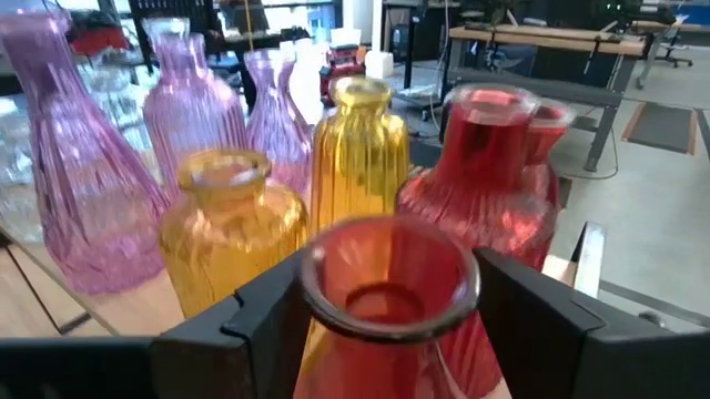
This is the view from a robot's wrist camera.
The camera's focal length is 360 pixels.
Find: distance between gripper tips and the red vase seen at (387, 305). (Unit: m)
About 0.016 m.
